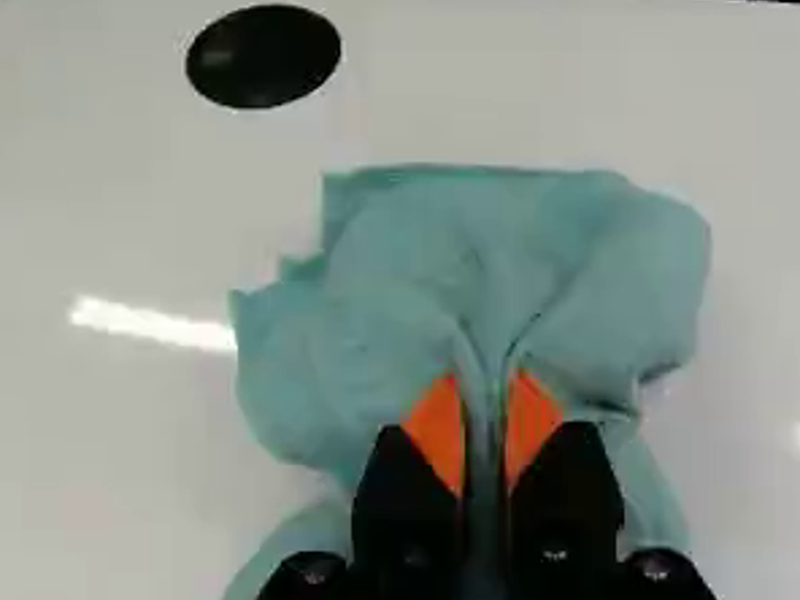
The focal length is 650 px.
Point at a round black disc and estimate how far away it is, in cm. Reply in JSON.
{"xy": [266, 55], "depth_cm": 37.8}
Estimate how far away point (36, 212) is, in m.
0.320
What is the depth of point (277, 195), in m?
0.325
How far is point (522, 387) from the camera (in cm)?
17.1
